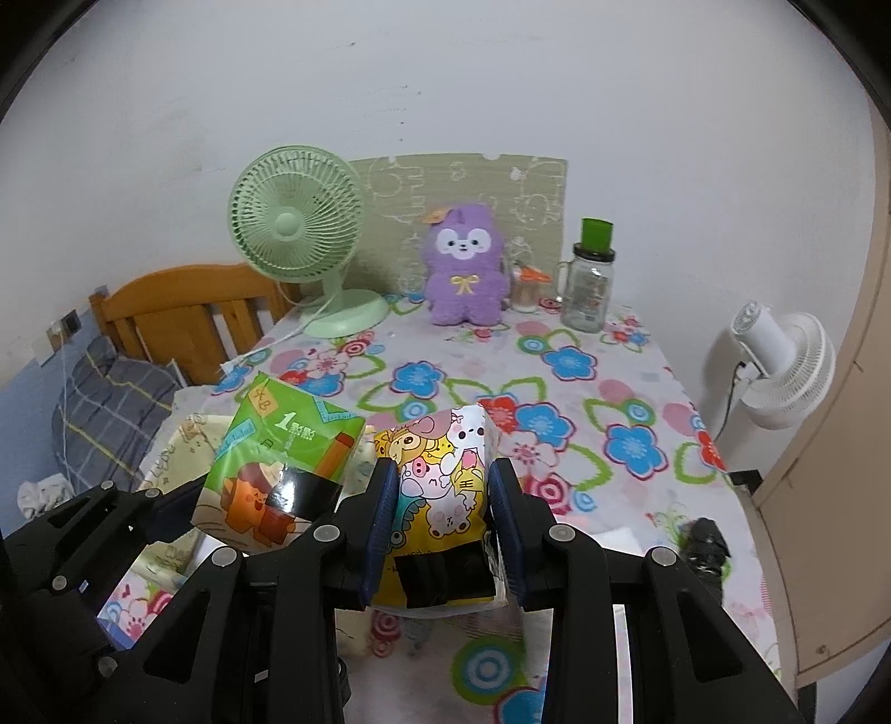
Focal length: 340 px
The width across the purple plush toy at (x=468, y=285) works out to 4.8 inches.
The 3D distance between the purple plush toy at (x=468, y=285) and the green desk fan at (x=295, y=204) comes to 11.6 inches.
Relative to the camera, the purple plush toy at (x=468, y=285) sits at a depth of 21.1 inches.
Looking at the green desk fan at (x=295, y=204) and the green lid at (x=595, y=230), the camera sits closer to the green desk fan.
